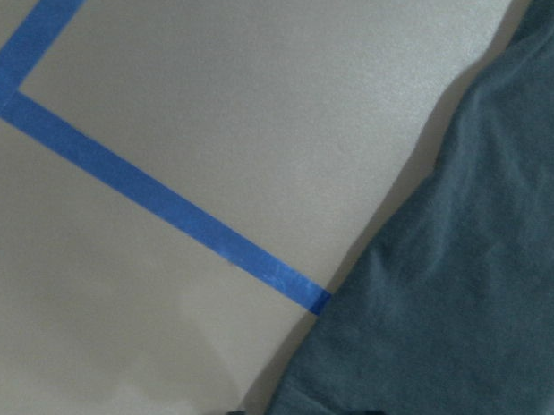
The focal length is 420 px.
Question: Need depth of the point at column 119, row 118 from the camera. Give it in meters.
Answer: 0.139 meters, roughly.

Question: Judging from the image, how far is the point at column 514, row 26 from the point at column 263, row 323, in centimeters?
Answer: 16.7 centimeters or so.

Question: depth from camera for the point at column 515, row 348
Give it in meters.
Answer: 0.186 meters.

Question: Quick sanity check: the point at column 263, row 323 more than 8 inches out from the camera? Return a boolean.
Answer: False

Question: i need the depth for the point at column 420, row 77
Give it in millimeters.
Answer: 170 millimeters, roughly.

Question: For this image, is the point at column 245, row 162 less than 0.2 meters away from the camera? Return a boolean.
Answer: True

